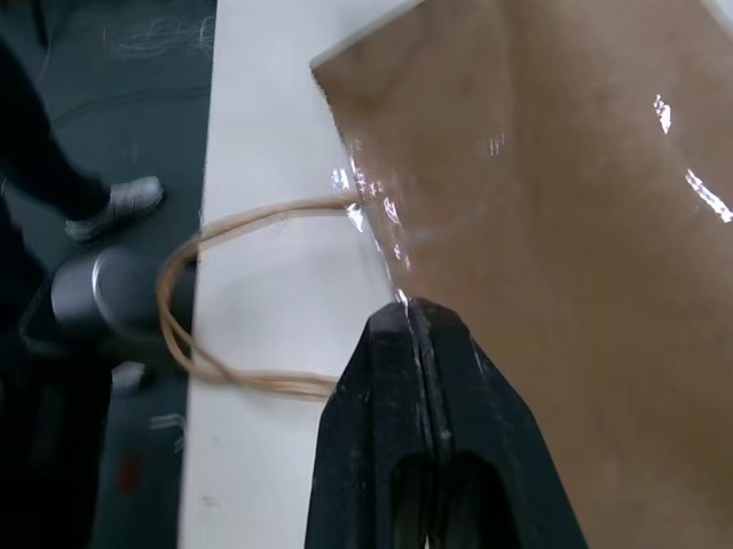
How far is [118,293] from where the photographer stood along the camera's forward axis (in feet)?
1.181

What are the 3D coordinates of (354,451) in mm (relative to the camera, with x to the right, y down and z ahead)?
(-1, 23, 59)

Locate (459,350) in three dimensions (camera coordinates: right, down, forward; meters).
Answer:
(0.015, 0.012, 0.072)

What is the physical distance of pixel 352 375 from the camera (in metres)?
0.069

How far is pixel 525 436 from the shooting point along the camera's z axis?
0.201 feet

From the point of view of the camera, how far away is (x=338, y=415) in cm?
6.3

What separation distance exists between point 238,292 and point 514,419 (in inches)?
6.60

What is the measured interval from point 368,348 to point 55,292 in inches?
14.79

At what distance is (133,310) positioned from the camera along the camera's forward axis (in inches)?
14.42

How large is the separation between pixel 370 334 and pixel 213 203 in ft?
0.613

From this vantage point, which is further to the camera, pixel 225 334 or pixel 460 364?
pixel 225 334

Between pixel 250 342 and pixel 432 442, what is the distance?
15.2 cm

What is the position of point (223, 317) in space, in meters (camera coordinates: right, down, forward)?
(-0.063, 0.019, 0.206)

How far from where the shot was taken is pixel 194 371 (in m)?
0.194

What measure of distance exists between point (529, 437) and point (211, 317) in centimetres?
17.3

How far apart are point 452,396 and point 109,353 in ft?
1.282

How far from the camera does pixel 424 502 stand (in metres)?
0.062

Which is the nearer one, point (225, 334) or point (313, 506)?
point (313, 506)

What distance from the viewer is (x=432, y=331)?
7.6 cm

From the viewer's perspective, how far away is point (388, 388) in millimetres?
64
